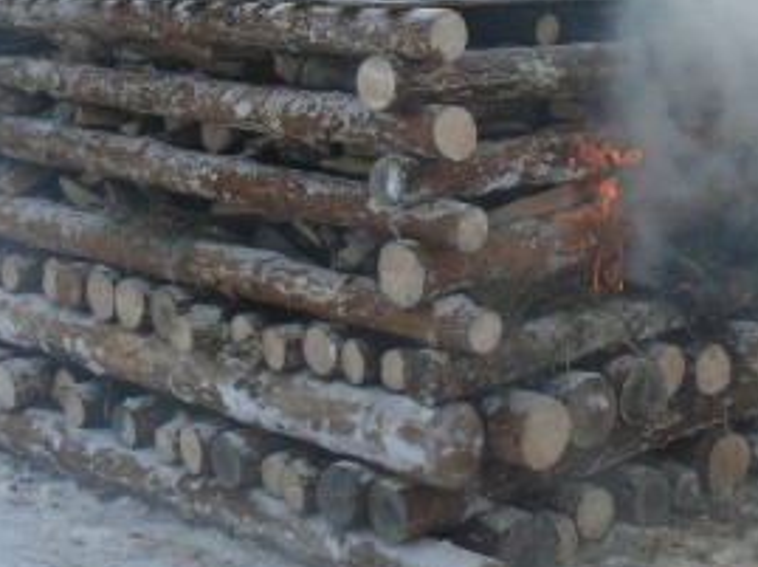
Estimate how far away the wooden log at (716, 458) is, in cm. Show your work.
Edges: (696, 434), (739, 490)
True size: about 29.4 cm
Apparent size = sqrt((739 - 696)^2 + (490 - 434)^2) = 71 px
Focal length: about 1530 px
Depth = focal length * true size / apparent size = 1530 * 29.4 / 71 = 633.5 cm
